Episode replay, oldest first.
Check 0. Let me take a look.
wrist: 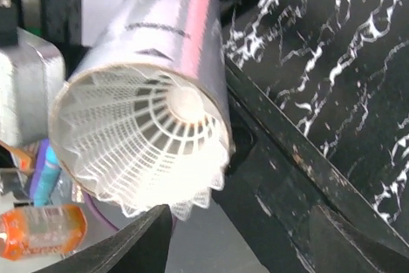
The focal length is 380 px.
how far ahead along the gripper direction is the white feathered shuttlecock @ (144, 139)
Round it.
~3 cm
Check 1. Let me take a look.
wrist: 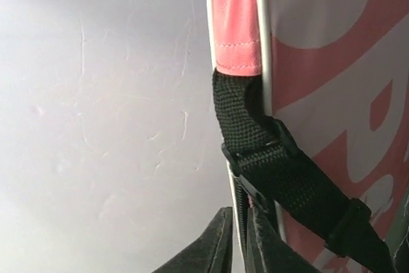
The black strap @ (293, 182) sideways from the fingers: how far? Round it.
2 cm to the right
